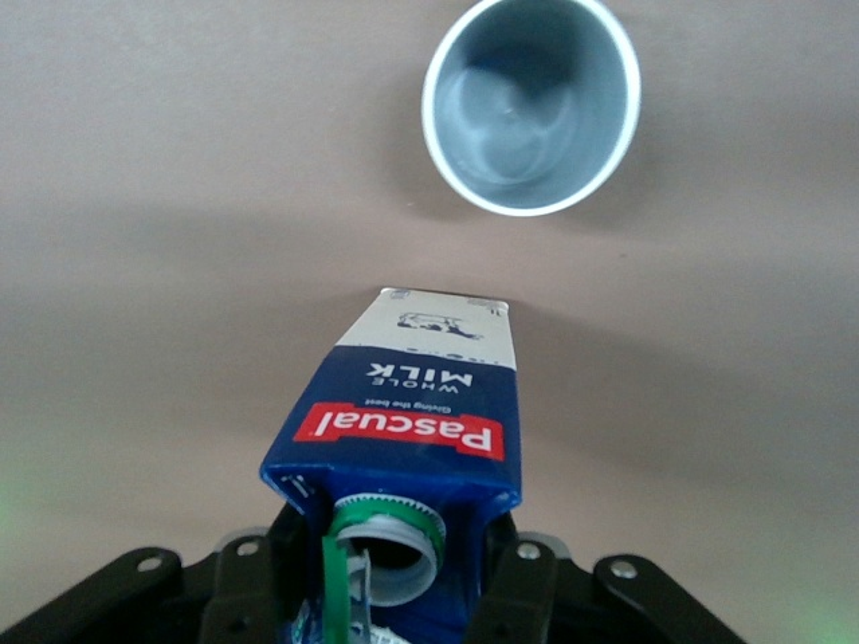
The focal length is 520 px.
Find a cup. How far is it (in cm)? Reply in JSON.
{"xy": [532, 97], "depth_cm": 27.7}
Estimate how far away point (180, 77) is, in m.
0.291
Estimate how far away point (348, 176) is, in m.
0.303
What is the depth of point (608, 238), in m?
0.304
